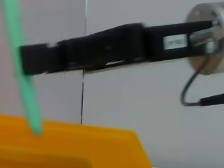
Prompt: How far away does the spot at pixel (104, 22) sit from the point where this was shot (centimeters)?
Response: 83.1

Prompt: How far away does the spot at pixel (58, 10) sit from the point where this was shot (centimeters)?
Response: 74.9

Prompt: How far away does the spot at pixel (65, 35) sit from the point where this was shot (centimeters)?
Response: 77.5

